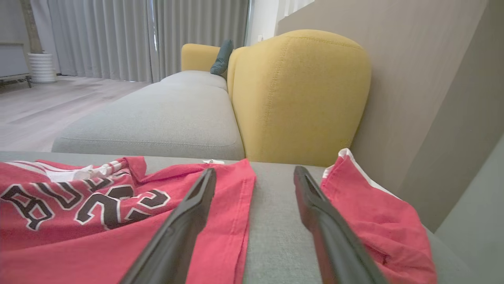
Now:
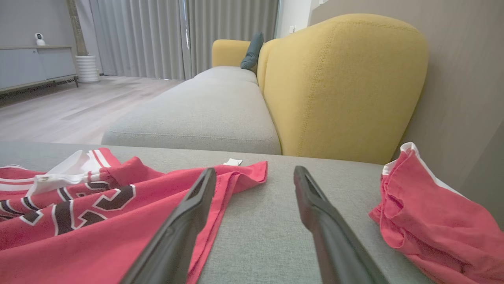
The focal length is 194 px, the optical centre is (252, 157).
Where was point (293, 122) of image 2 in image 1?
[253, 129]
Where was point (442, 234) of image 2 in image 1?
[367, 229]
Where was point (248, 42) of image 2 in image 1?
[218, 48]
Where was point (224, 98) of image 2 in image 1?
[189, 103]
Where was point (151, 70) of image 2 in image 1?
[115, 71]
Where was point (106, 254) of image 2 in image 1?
[41, 266]
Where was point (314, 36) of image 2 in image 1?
[271, 49]
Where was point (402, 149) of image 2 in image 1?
[340, 154]
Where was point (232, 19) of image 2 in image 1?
[202, 24]
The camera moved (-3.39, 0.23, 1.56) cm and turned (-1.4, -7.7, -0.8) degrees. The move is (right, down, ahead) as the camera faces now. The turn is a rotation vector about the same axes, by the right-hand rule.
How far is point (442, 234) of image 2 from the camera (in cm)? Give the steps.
Same point in image 1: (367, 229)
Lens distortion: too large to triangulate
Estimated depth ≈ 19.4 cm
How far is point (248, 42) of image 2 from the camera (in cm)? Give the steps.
Same point in image 1: (218, 48)
Lens distortion: small
With the camera's turn undone = (218, 48) rotated by (1.4, 7.7, 0.8) degrees = (246, 43)
Disparity in x = 246 - 248 = -2 px, too small to triangulate
Estimated depth ≈ 247.0 cm
